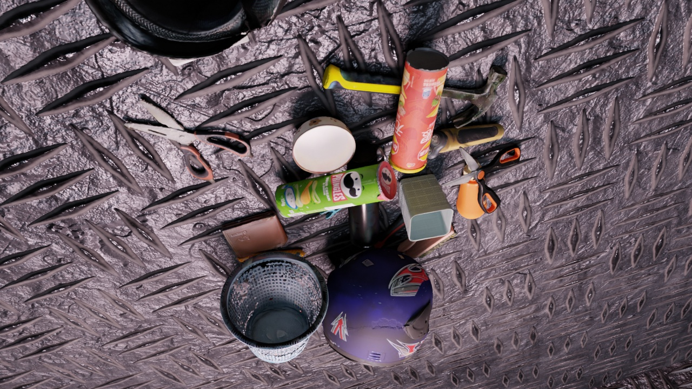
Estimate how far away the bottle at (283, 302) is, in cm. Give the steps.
Opposite edges: (259, 308), (301, 308)
True size parallel to the image plane ≈ 10.5 cm
Size in pixels = 301 - 259 = 42 px
Focal length ≈ 500 px
Distance from the camera = focal length · true size / size in pixels = 500 · 10.5 / 42 = 125.0 cm
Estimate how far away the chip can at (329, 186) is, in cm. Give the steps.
Opposite edges: (276, 206), (396, 178)
True size parallel to the image plane ≈ 23.4 cm
Size in pixels = √((396 - 276)² + (206 - 178)²) = 123 px
Distance from the camera = focal length · true size / size in pixels = 500 · 23.4 / 123 = 95.1 cm
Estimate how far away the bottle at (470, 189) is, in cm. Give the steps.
Opposite edges: (465, 165), (476, 219)
True size parallel to the image plane ≈ 12.1 cm
Size in pixels = √((476 - 465)² + (219 - 165)²) = 55 px
Distance from the camera = focal length · true size / size in pixels = 500 · 12.1 / 55 = 110.0 cm
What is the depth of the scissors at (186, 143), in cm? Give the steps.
Opposite edges: (139, 101), (251, 148)
True size parallel to the image plane ≈ 21.4 cm
Size in pixels = √((251 - 139)² + (148 - 101)²) = 121 px
Distance from the camera = focal length · true size / size in pixels = 500 · 21.4 / 121 = 88.4 cm
